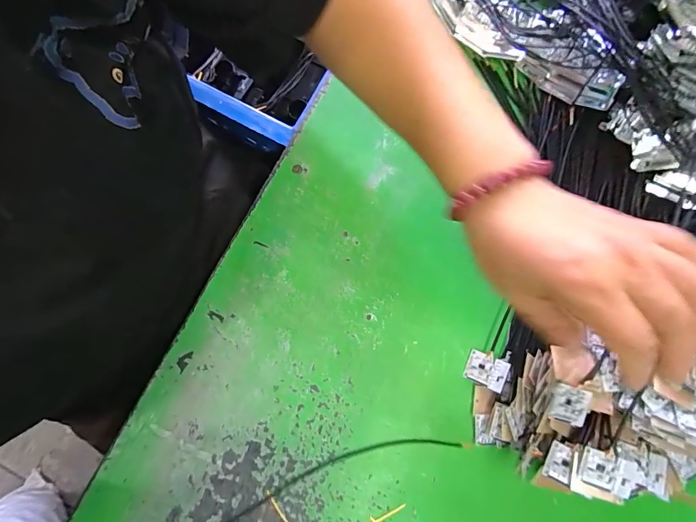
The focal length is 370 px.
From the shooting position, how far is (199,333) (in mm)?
323

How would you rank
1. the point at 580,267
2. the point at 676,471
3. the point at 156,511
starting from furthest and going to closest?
the point at 156,511
the point at 676,471
the point at 580,267

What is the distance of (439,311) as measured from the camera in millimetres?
325

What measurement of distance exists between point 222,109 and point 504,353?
1.196 ft

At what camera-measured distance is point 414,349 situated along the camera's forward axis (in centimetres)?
32.2

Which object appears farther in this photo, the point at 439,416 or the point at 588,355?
the point at 439,416

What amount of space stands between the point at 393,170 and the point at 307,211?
3.56 inches

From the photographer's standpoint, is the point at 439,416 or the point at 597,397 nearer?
the point at 597,397

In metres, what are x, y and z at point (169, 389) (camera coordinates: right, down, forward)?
(-0.152, 0.109, 0.314)

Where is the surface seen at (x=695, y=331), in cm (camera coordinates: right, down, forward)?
(16.9, 3.4, 17.9)

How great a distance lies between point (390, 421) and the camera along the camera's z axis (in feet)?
1.01

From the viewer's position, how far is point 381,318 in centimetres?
32.6

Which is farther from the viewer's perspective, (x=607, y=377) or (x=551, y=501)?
(x=551, y=501)

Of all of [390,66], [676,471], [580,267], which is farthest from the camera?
[676,471]

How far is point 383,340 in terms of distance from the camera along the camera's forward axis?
12.70 inches

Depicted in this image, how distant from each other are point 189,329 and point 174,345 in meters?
0.02

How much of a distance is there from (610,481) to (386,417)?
0.16 m

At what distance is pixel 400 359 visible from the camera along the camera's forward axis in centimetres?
32.0

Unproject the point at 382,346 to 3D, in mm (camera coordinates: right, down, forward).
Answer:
(30, 74, 321)

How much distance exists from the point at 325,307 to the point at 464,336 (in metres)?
0.12

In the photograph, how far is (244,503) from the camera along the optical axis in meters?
0.30

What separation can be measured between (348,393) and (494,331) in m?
0.14

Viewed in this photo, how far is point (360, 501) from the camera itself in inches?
11.84
